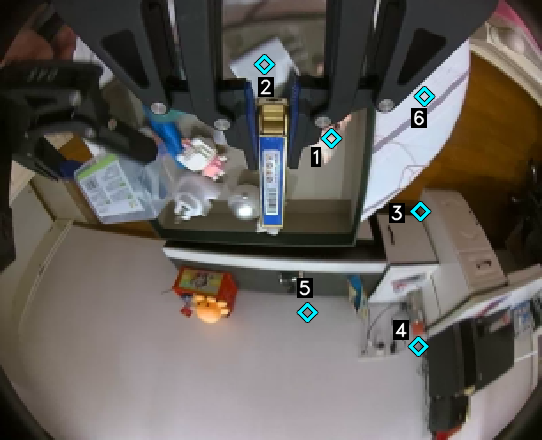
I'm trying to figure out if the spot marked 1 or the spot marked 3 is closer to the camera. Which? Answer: the spot marked 1
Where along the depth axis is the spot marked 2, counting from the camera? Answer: around 13.7 centimetres
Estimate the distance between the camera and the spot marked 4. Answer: around 80.6 centimetres
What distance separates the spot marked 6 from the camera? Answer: around 14.4 centimetres
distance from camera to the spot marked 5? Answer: around 109.1 centimetres
